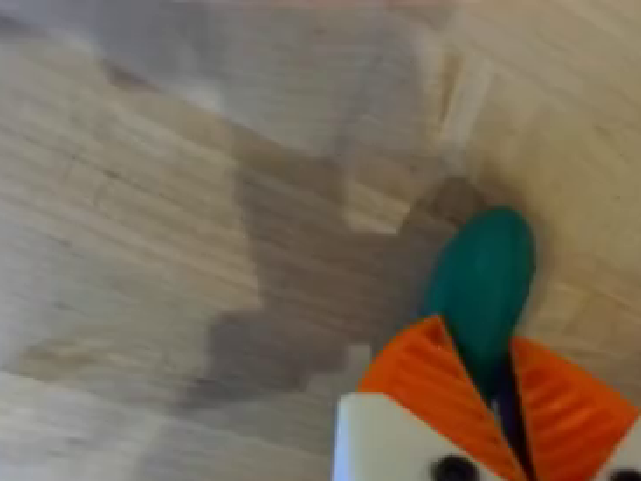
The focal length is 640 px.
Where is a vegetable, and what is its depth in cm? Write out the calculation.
Location: (482, 292)
Opposite edges: (424, 293), (522, 310)
Span in the image = √((522 − 424)² + (310 − 293)²) = 99 px
True span ≈ 3.1 cm
Depth = focal length × true span ÷ span in the image = 640 × 3.1 ÷ 99 = 20.0 cm
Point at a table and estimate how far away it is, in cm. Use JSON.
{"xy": [30, 263], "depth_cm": 17.7}
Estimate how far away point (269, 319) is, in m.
0.20
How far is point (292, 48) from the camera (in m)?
0.17
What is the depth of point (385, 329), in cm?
21.6
